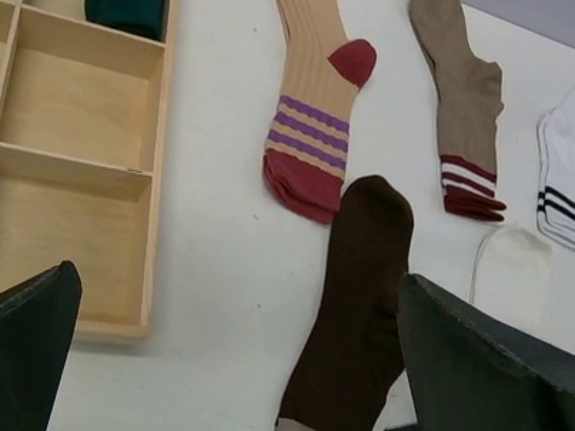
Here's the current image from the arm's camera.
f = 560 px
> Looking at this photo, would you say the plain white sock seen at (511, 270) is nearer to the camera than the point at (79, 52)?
Nope
